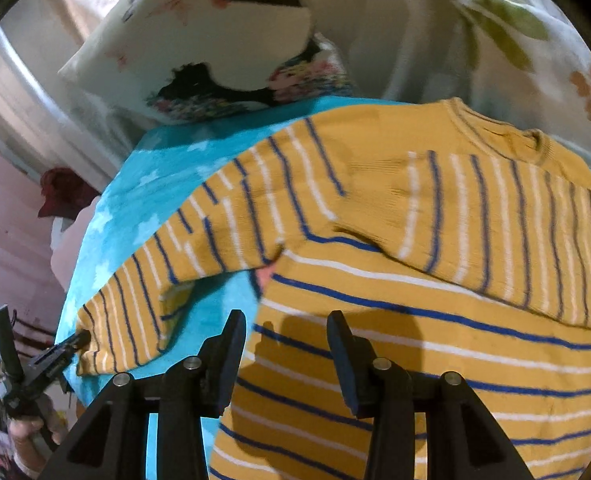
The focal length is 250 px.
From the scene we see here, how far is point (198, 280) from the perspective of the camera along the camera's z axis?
0.213m

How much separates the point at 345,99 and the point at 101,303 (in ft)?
1.312

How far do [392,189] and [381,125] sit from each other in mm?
79

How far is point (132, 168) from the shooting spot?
35.5 centimetres

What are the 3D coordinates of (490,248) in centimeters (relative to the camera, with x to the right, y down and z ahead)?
(13.7, 0.4, 13.2)

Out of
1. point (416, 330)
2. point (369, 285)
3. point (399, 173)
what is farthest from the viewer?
point (399, 173)

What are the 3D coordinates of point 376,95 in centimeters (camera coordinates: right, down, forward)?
(11.9, -20.9, 29.7)

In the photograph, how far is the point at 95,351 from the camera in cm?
20.7

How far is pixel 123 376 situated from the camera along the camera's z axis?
57 mm

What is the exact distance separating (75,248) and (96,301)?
0.810m

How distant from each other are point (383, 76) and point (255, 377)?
0.368m

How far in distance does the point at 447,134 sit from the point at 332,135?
4.61 inches

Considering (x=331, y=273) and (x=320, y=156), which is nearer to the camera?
(x=331, y=273)

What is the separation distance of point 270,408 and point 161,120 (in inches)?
16.87

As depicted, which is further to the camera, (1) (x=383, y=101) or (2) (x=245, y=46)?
(1) (x=383, y=101)

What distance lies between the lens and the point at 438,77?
22.1 centimetres

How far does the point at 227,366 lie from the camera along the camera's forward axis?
76mm

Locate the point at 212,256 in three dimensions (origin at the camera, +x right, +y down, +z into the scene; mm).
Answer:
(-66, 13, 186)

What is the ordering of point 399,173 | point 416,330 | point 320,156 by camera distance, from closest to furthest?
point 416,330, point 399,173, point 320,156

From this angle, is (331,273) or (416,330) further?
(331,273)

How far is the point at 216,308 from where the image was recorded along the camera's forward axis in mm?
196

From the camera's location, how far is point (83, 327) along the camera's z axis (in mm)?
222

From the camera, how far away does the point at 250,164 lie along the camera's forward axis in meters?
0.238
